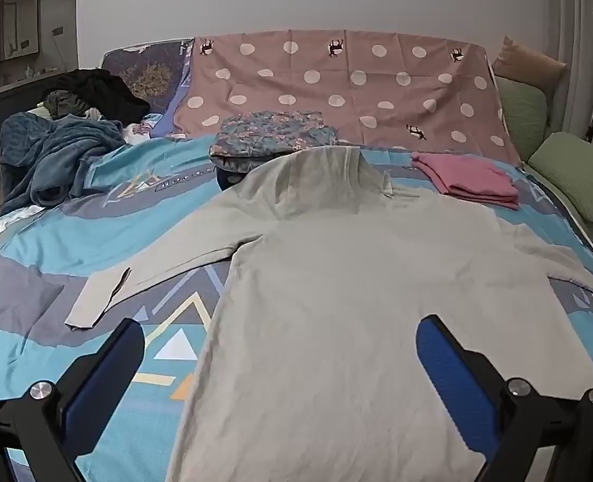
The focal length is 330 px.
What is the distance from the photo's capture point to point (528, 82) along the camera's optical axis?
116.9cm

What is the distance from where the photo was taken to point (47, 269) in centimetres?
53.5

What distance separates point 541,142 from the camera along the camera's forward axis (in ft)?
4.037

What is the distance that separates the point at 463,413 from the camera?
0.076 meters

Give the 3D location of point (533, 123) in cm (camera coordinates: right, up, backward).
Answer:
(115.8, 54.5, -120.4)

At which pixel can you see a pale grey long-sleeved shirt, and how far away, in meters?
(356, 306), 0.373 meters

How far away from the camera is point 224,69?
1337mm

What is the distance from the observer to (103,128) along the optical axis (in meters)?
0.942

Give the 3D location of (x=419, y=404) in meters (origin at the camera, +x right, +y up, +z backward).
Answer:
(0.116, -0.154, -0.266)

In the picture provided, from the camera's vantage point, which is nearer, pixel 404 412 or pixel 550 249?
pixel 404 412

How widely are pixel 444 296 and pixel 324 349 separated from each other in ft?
0.593

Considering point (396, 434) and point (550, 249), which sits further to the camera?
point (550, 249)

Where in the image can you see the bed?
(85, 221)

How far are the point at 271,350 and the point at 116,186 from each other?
32.67 inches

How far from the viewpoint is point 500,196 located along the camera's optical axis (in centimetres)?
61.6

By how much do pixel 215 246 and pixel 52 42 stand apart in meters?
4.117

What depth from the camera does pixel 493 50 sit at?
124.0 cm

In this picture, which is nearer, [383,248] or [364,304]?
[364,304]

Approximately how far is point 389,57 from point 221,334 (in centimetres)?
141.9
